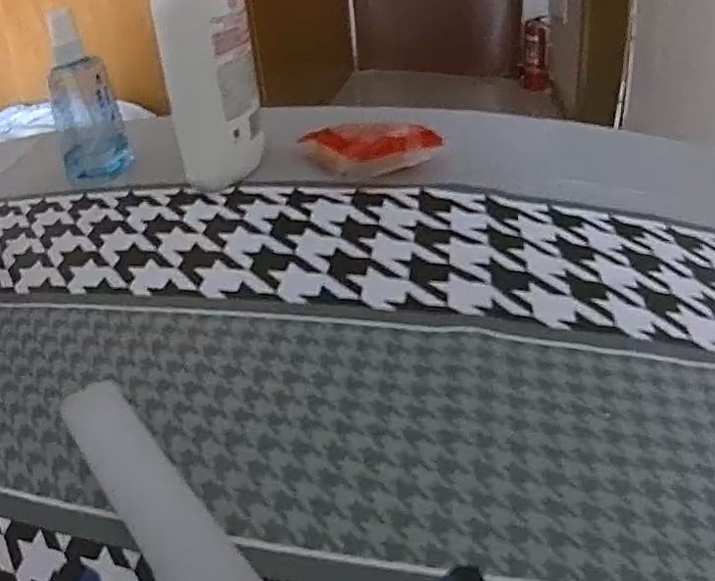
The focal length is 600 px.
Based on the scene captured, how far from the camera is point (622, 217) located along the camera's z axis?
319 millimetres

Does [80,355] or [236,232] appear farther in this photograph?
[236,232]

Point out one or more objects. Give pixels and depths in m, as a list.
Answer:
- orange packet (369, 146): 0.341 m
- red-topped pump bottle (205, 45): 0.305 m
- blue spray bottle (87, 122): 0.371 m
- white foam cylinder (165, 514): 0.149 m

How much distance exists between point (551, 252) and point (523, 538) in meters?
0.163

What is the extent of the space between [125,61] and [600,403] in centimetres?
146.4

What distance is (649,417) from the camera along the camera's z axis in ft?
0.626

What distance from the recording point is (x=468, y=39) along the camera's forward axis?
11.500 ft

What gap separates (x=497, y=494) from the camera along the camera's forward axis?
6.54 inches

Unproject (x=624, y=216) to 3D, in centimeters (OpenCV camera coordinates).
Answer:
(15.3, -4.8, 32.0)

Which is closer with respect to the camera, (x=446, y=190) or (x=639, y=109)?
(x=446, y=190)

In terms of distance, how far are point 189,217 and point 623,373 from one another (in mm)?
234

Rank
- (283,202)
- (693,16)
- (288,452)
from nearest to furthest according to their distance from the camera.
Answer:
(288,452), (283,202), (693,16)

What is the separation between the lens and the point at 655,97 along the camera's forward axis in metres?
1.546

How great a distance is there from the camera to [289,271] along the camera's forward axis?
27.0 cm

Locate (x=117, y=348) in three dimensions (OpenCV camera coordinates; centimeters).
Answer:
(-9.7, 2.1, 22.9)

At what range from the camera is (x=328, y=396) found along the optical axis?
0.202 metres

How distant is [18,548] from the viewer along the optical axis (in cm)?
14.8

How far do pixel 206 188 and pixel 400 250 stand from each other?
0.440 ft
